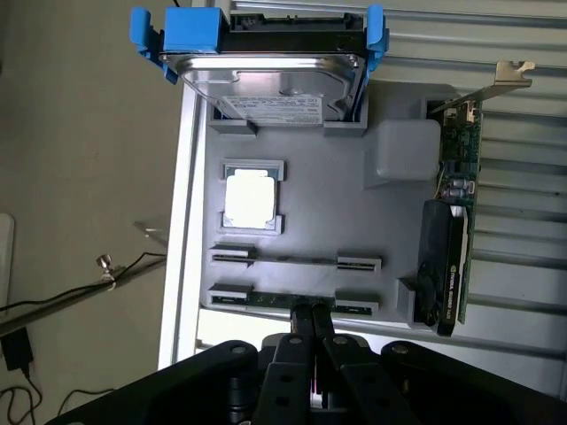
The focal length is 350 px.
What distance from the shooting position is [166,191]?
124.2cm

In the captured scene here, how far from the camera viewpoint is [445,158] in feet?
0.802

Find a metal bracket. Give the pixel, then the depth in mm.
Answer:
[508, 80], 175 mm

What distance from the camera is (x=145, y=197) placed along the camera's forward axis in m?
1.252

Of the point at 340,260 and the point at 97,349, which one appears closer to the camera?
the point at 340,260

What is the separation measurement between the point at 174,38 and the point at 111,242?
1.270 meters

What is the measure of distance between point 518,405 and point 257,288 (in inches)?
9.94

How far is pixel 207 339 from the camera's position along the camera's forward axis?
33.5 cm

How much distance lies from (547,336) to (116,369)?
1385 mm

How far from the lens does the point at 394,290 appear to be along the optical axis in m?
0.298

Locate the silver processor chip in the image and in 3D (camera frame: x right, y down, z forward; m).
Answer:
(248, 197), at (-0.029, -0.016, 0.299)

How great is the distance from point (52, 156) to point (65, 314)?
602 millimetres

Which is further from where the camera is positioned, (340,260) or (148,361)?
(148,361)

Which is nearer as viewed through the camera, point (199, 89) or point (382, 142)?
point (382, 142)

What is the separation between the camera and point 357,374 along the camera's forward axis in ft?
0.284

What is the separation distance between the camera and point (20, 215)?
1.327m

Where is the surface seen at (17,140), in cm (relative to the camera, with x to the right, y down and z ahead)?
(-101.6, -29.2, 131.9)

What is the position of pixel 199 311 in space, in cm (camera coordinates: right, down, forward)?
(-8.0, 9.1, 33.4)

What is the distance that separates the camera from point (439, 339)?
310 mm
